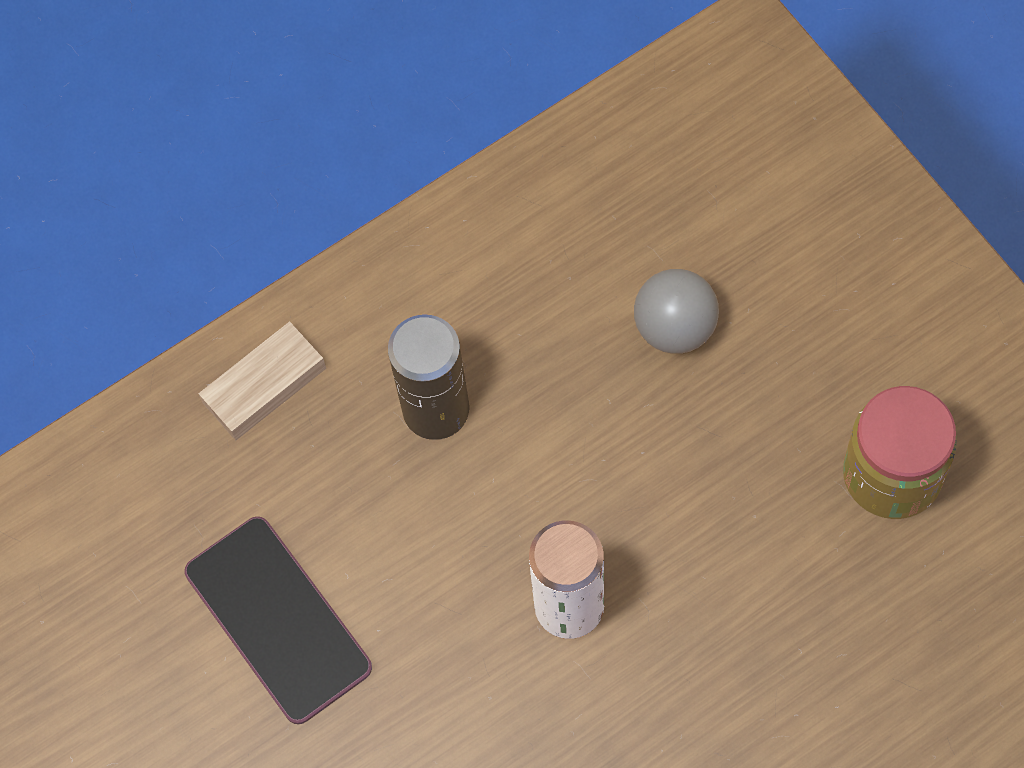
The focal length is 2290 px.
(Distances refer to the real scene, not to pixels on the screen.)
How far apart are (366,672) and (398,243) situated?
0.360 m

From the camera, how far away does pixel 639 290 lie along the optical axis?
5.910ft

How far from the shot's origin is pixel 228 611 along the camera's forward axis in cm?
175.2

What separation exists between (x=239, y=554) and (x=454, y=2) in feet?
3.461

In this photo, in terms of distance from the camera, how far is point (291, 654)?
173.7cm

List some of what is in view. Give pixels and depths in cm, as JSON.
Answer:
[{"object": "ball", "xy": [676, 311], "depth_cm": 176.8}, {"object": "can", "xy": [567, 578], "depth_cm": 162.0}]

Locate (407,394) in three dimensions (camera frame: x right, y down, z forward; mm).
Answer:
(-78, 8, 1722)

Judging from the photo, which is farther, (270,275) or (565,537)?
(270,275)

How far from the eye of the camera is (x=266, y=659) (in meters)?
1.737

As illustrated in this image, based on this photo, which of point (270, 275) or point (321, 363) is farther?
point (270, 275)

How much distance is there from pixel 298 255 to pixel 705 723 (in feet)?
3.237

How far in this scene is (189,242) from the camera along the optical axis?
2.544 metres

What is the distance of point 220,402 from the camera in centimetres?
180.1

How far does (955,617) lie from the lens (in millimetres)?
1735

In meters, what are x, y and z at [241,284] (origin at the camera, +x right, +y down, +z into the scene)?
(-0.298, -0.109, 2.523)

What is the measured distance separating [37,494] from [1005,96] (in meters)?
1.270

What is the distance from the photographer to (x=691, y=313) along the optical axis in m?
1.769

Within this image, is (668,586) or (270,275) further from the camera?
(270,275)
